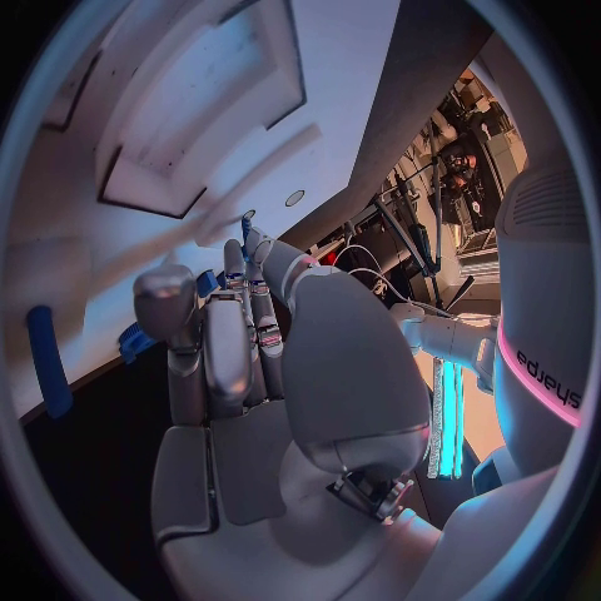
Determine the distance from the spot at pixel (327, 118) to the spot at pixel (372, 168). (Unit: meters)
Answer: About 0.201 m
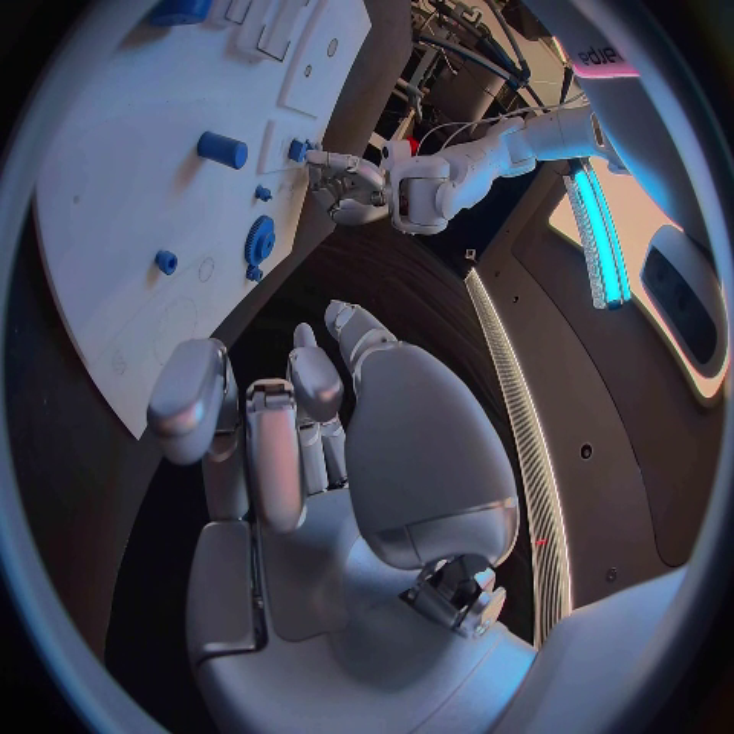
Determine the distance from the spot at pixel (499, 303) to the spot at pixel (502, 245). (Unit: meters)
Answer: About 0.835 m
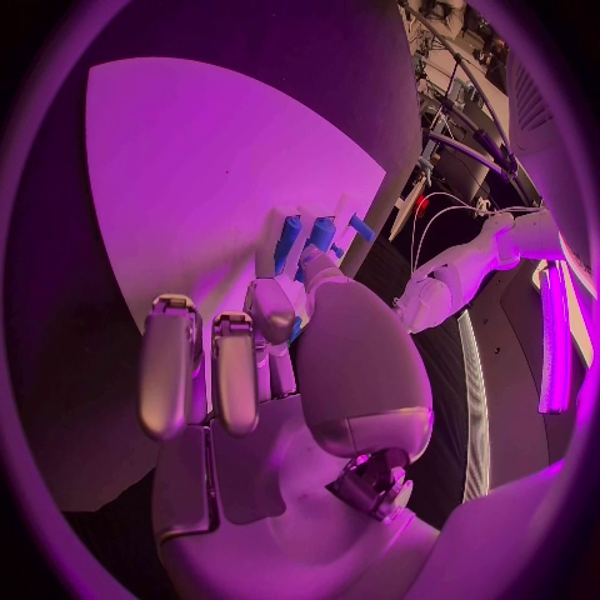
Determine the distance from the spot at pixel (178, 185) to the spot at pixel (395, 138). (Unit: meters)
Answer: About 0.339 m
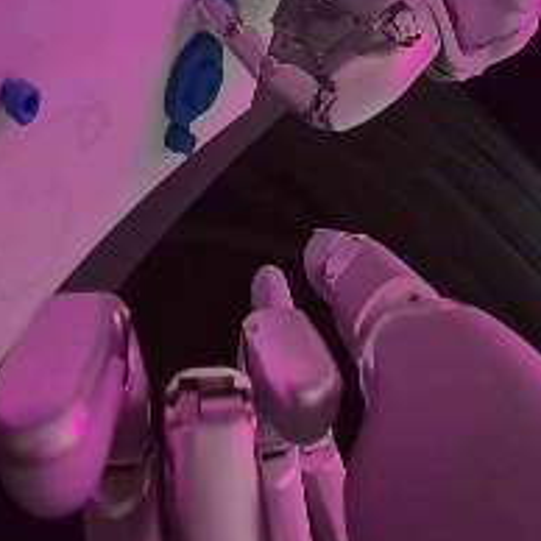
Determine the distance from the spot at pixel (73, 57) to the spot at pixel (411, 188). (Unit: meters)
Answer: About 1.377 m
